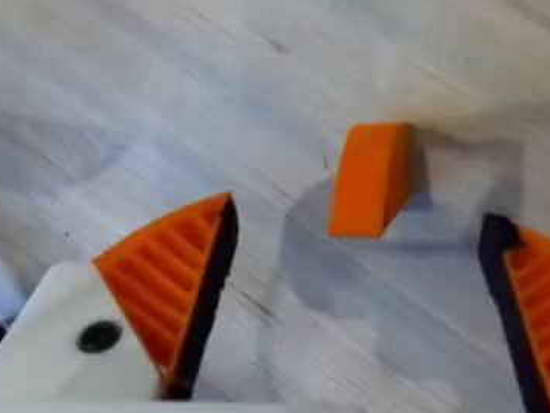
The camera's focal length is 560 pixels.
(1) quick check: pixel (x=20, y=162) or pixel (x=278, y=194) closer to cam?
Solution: Pixel (x=278, y=194)
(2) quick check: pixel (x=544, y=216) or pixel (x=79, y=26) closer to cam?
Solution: Pixel (x=544, y=216)
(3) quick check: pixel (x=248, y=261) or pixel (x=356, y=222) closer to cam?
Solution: Pixel (x=356, y=222)
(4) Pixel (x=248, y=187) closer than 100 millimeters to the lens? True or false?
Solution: False
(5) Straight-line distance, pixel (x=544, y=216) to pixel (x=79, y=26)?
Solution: 267 millimeters
